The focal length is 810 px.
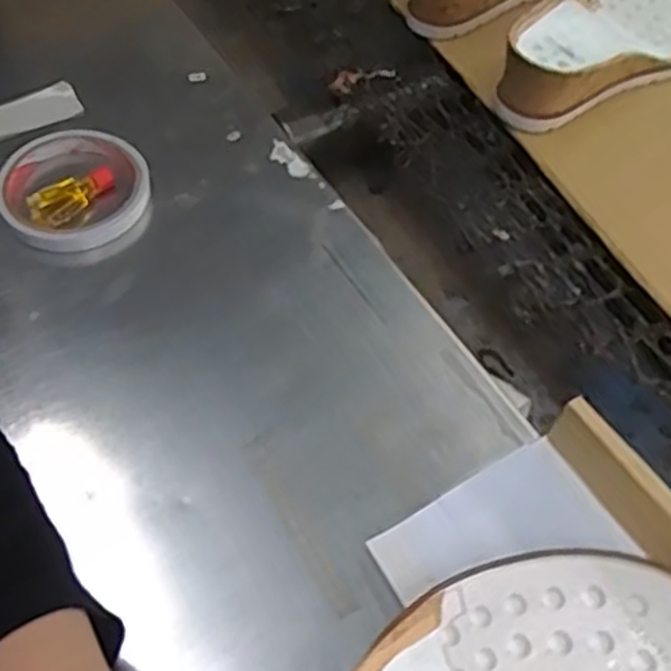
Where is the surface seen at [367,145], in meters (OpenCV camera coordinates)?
(0.024, -0.142, 0.603)

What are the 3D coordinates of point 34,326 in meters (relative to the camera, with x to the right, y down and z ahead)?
(-0.163, -0.004, 0.426)

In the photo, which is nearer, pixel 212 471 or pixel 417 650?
pixel 417 650

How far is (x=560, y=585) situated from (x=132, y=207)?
296 millimetres

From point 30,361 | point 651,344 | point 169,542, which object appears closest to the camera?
point 169,542

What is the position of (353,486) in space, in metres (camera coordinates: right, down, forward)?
(0.007, 0.069, 0.392)

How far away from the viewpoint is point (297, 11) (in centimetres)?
64.2

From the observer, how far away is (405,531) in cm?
37.4

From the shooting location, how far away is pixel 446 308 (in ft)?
1.833

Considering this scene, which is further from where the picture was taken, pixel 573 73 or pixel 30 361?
pixel 573 73

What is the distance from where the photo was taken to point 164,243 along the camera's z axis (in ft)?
1.531

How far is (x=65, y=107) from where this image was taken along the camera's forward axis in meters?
0.527

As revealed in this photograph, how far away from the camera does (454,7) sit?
59.2 cm

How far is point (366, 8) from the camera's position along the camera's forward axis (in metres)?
0.656

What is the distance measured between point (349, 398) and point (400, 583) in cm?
9.4

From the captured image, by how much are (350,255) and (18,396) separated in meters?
0.199

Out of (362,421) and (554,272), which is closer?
(362,421)

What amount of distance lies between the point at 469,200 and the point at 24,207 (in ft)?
0.916

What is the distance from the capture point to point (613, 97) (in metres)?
0.586

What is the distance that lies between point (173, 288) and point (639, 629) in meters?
0.267

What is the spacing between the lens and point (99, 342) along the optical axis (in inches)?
16.60

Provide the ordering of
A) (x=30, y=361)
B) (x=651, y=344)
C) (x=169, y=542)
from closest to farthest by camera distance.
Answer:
(x=169, y=542), (x=30, y=361), (x=651, y=344)

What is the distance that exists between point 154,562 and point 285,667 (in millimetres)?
71
